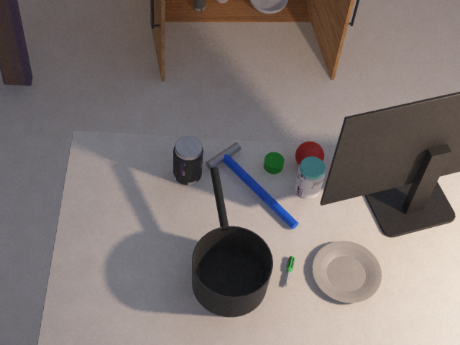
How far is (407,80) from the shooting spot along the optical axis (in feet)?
11.599

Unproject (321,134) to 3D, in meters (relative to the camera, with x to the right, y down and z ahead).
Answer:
(0.375, -0.157, 3.333)

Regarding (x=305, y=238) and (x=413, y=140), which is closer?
(x=413, y=140)

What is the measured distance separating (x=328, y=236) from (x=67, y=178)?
730mm

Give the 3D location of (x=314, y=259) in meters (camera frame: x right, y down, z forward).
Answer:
(0.220, 0.228, 2.125)

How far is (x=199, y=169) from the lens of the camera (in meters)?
2.215

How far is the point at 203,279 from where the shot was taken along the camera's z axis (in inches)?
82.06

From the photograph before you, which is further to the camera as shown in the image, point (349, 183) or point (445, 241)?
point (445, 241)

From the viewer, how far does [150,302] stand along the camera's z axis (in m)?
2.042

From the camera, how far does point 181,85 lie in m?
3.432

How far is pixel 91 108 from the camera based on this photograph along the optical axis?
3329 mm

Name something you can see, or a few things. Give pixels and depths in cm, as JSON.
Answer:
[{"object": "hammer", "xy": [250, 182], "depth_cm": 224.4}, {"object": "plate", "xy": [346, 272], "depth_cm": 212.5}]

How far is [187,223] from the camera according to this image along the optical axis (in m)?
2.183

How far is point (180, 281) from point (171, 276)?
0.026m

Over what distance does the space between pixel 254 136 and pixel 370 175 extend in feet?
4.232

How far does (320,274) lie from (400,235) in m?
0.263

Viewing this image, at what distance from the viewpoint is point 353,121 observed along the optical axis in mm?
1822
